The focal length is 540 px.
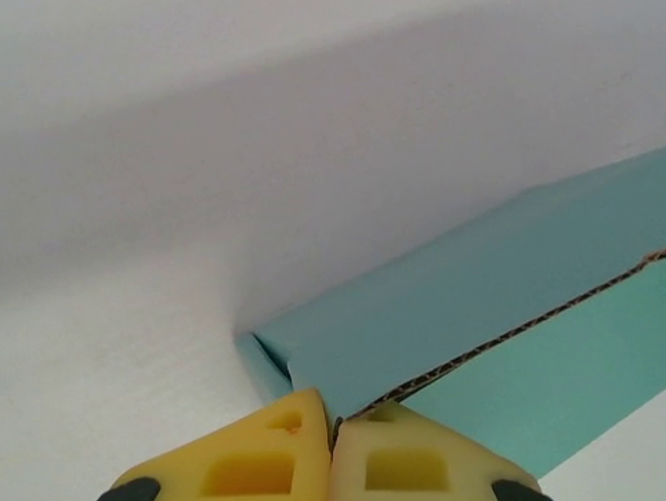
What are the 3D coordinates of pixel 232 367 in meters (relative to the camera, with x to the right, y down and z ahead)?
(-0.039, 0.045, 0.210)

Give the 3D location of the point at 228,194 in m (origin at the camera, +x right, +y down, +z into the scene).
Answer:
(-0.041, -0.022, 0.212)

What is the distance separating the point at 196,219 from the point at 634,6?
24.6 cm

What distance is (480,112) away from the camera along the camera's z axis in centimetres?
24.5

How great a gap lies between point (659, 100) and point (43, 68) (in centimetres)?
28.7

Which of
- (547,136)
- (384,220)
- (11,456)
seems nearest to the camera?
(11,456)

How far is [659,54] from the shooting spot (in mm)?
275

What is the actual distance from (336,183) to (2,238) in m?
0.127

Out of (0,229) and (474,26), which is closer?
(0,229)

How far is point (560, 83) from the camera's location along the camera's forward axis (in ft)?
0.846

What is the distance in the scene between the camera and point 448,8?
0.243 m

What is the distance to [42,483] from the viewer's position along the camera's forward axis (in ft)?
0.627

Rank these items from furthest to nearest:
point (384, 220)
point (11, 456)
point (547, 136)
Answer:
1. point (547, 136)
2. point (384, 220)
3. point (11, 456)

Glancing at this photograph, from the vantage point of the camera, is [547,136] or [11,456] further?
[547,136]

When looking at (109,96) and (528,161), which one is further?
(528,161)

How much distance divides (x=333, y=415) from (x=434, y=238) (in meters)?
0.162

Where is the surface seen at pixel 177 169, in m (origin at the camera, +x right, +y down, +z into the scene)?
(-0.060, -0.031, 0.208)

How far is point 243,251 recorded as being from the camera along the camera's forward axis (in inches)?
8.40

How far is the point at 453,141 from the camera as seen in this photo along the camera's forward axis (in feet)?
0.789

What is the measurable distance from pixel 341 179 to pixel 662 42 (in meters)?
0.192

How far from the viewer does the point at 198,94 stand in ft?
0.691

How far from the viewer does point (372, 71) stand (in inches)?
9.11

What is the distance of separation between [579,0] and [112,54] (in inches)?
8.75
